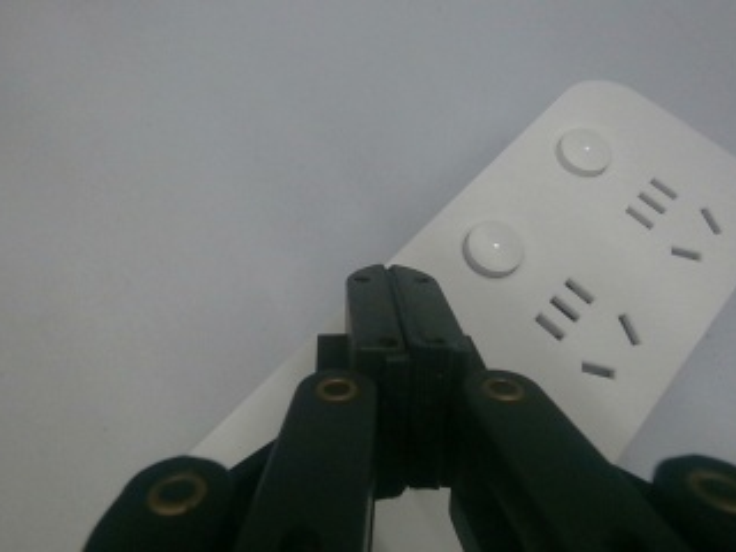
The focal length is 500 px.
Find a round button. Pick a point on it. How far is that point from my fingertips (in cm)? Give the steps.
Where the fingertips would meet: at (372, 304), depth: about 11.2 cm
Round button: at (493, 249), depth: about 12.4 cm
Ahead = object depth - fingertip depth = 12.4 - 11.2 = 1.2 cm
Right of the fingertips: about 3.1 cm
Down from the fingertips: about -1.3 cm
Total distance = sqrt(ahead^2 + right^2 + down^2) = sqrt(1.2^2 + 3.1^2 + (-1.3)^2) = 3.6 cm
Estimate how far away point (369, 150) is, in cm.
17.4
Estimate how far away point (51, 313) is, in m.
0.145
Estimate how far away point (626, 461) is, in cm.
13.8
